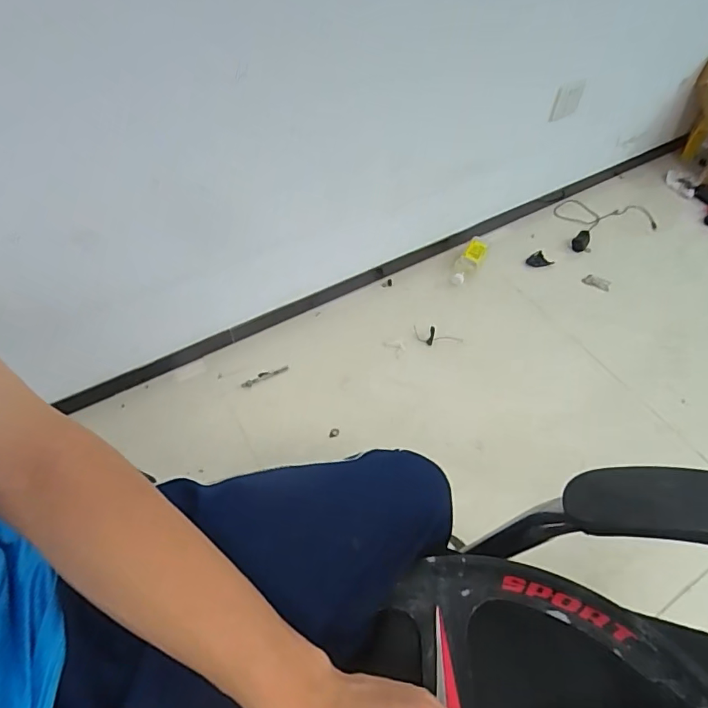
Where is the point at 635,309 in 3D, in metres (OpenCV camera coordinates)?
(0.731, -0.115, 1.273)

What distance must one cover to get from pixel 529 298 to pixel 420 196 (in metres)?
0.399

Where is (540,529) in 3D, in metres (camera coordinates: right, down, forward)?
(0.148, 0.140, 0.391)

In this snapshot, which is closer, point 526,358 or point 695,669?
point 695,669

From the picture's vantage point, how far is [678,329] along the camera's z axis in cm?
123.6

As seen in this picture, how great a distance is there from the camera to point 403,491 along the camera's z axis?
0.471m

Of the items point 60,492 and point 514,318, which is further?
point 514,318

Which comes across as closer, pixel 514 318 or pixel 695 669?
pixel 695 669

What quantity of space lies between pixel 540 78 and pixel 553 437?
78.2 centimetres

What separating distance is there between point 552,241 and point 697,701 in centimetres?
125.5

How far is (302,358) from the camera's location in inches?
45.50

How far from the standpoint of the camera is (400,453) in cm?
51.1

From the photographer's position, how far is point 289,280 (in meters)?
1.101

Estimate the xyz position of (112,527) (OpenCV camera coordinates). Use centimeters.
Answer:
(-15.0, 10.8, 30.4)

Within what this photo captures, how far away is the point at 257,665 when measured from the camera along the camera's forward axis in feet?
0.984

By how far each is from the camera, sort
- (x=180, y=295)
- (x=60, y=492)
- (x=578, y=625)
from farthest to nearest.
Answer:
1. (x=180, y=295)
2. (x=578, y=625)
3. (x=60, y=492)

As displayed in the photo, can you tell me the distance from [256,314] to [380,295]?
1.097 ft

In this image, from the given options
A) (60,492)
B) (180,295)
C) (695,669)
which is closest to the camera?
(60,492)

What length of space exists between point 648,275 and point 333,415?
0.964 metres

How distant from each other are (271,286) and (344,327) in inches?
8.90

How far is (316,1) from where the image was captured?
0.324 m

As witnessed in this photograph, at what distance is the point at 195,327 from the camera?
103.8cm

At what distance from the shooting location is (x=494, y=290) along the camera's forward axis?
127.5 centimetres
